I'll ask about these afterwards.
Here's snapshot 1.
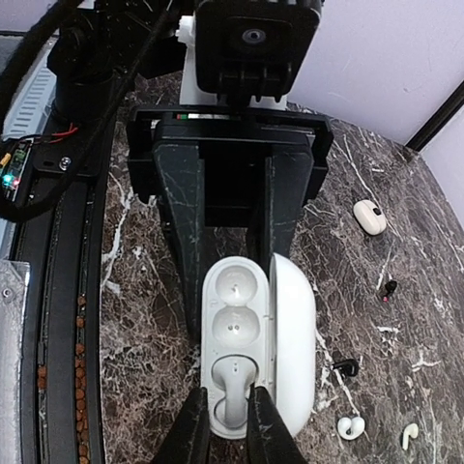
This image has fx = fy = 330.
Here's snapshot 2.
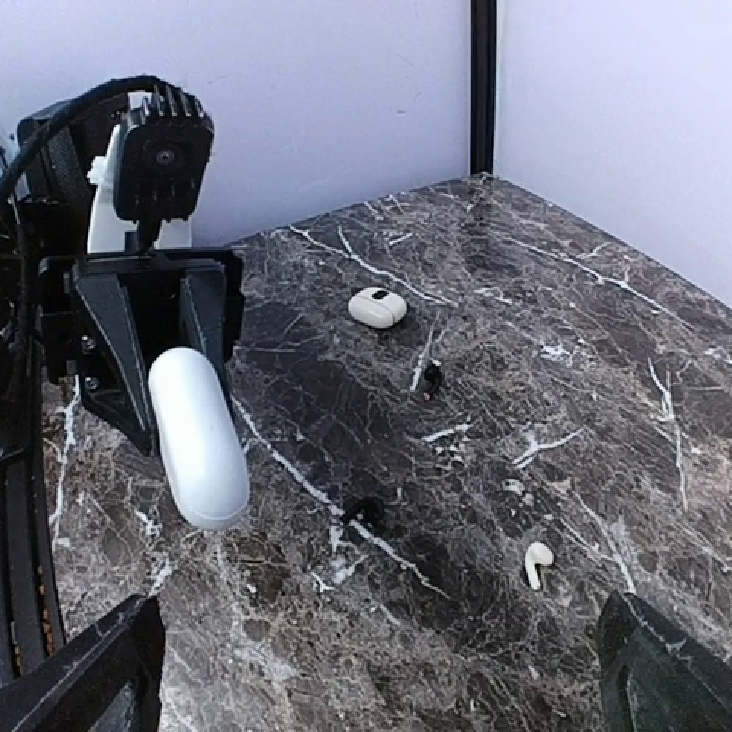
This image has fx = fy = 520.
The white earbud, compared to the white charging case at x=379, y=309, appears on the right side in the image.
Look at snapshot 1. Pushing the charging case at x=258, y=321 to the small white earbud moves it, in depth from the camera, farther
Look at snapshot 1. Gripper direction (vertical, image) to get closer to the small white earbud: down.
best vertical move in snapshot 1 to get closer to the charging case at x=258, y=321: up
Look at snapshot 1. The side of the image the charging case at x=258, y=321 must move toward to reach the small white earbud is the right.
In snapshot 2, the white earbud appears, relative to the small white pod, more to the right.
